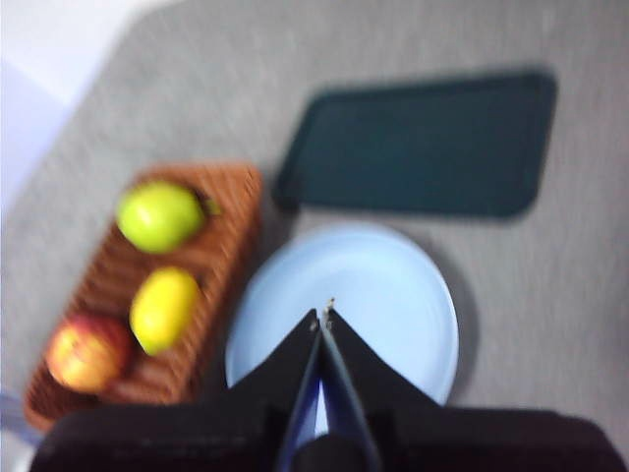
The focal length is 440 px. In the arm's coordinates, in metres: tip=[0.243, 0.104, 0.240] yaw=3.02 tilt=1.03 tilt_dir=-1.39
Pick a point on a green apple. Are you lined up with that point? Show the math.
Green apple: pixel (160, 213)
Where the gripper would land, going straight down: (469, 452)
Gap right in the picture ≈ -0.257 m
Gap up in the picture ≈ 0.221 m
Picture right, in the arm's axes = (cos(yaw), sin(yaw)) = (cos(3.02), sin(3.02)) = (-0.993, 0.121)
Picture up, in the arm's axes = (-sin(yaw), cos(yaw)) = (-0.121, -0.993)
Move = gap right × picture right + gap up × picture up = -0.257 × (-0.993, 0.121) + 0.221 × (-0.121, -0.993) = (0.228, -0.251) m
Target = tip + move = (0.243, 0.104) + (0.228, -0.251) = (0.471, -0.147) m
Distance to move = √(0.228² + (-0.251)²) = 0.339 m
Lined up (within 0.02 m)? 0.339 ≥ 0.02, so no
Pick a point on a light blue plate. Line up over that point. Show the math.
Light blue plate: pixel (387, 287)
Where the gripper would land, going straight down: (469, 452)
Gap right in the picture ≈ -0.045 m
Gap up in the picture ≈ 0.127 m
Picture right, in the arm's axes = (cos(yaw), sin(yaw)) = (cos(3.02), sin(3.02)) = (-0.993, 0.121)
Picture up, in the arm's axes = (-sin(yaw), cos(yaw)) = (-0.121, -0.993)
Move = gap right × picture right + gap up × picture up = -0.045 × (-0.993, 0.121) + 0.127 × (-0.121, -0.993) = (0.029, -0.132) m
Target = tip + move = (0.243, 0.104) + (0.029, -0.132) = (0.272, -0.028) m
Distance to move = √(0.029² + (-0.132)²) = 0.135 m
Lined up before moving (within 0.02 m)? 0.135 ≥ 0.02, so no
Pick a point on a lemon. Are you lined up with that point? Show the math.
Lemon: pixel (164, 300)
Where the gripper would land, going straight down: (469, 452)
Gap right in the picture ≈ -0.242 m
Gap up in the picture ≈ 0.130 m
Picture right, in the arm's axes = (cos(yaw), sin(yaw)) = (cos(3.02), sin(3.02)) = (-0.993, 0.121)
Picture up, in the arm's axes = (-sin(yaw), cos(yaw)) = (-0.121, -0.993)
Move = gap right × picture right + gap up × picture up = -0.242 × (-0.993, 0.121) + 0.130 × (-0.121, -0.993) = (0.225, -0.158) m
Target = tip + move = (0.243, 0.104) + (0.225, -0.158) = (0.468, -0.054) m
Distance to move = √(0.225² + (-0.158)²) = 0.275 m
Lined up (within 0.02 m)? 0.275 ≥ 0.02, so no
